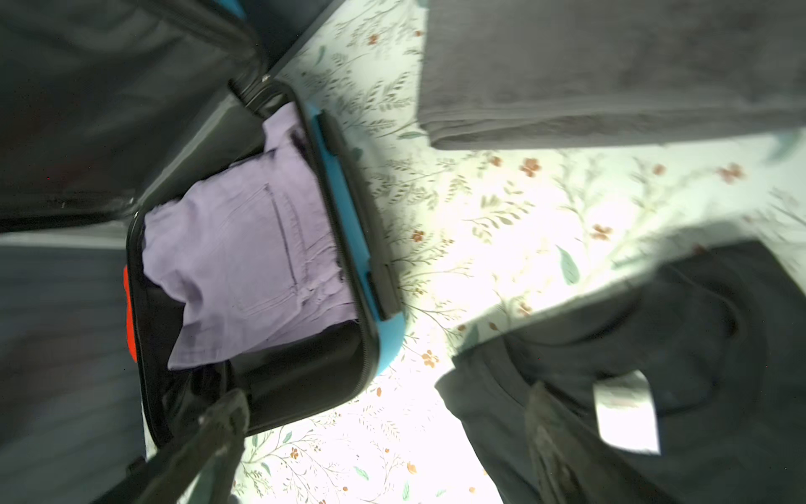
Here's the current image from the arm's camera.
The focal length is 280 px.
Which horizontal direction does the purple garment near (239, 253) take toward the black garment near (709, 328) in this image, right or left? right
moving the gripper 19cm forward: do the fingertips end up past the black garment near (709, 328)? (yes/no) yes
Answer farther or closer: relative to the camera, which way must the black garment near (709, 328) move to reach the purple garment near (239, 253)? farther
